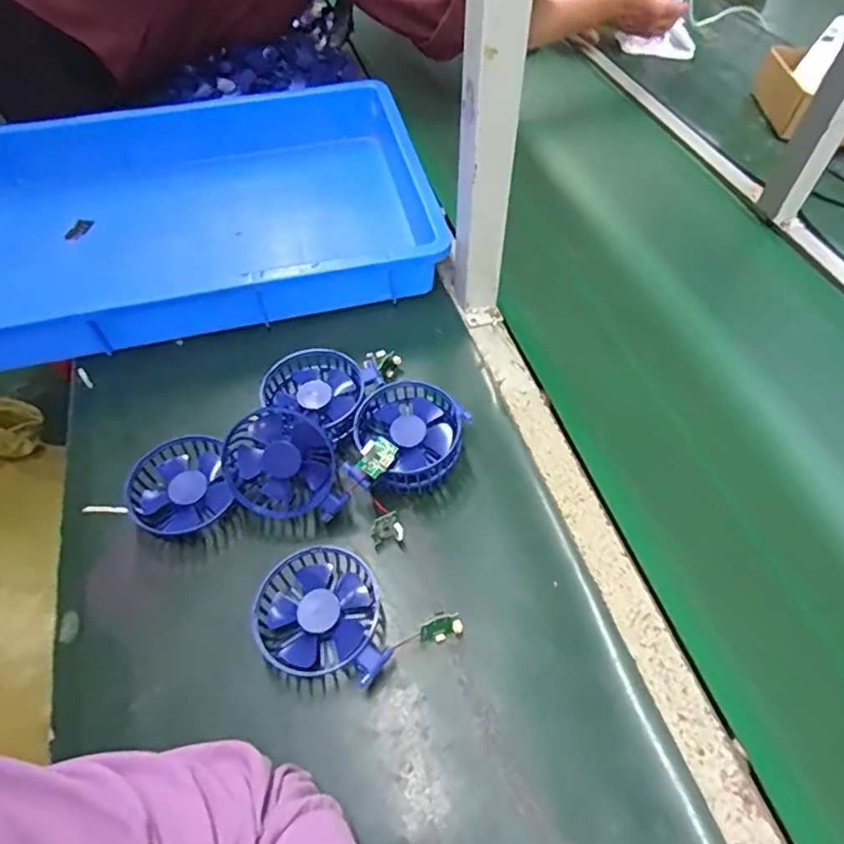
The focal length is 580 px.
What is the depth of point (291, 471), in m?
0.469
